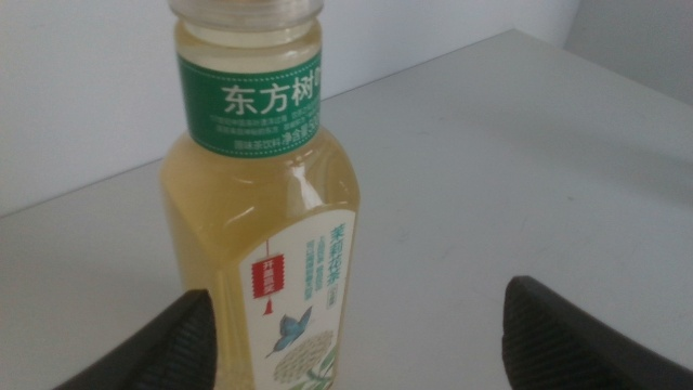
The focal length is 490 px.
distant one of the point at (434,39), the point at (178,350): The point at (434,39)
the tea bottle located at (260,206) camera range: 14.1 centimetres
